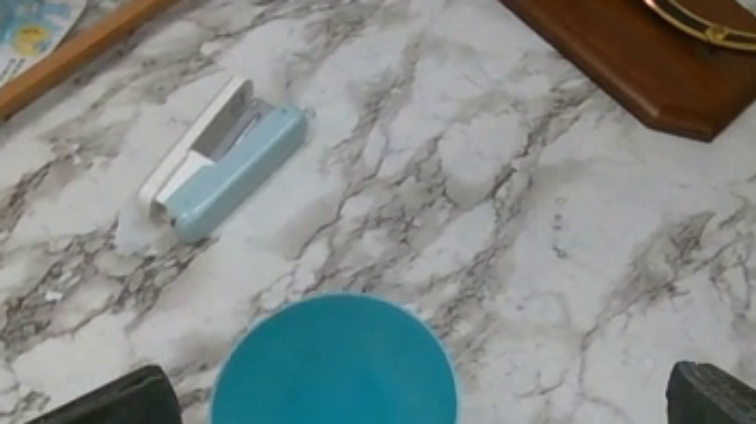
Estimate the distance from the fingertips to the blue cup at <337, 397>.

Estimated at 203 mm.

